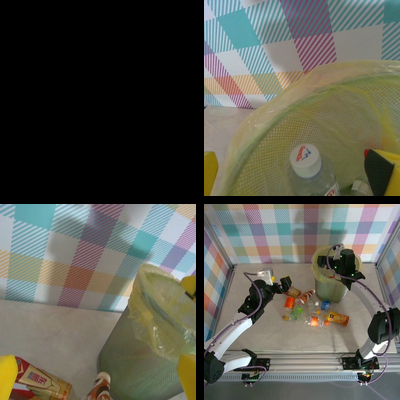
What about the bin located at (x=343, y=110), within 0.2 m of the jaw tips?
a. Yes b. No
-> a
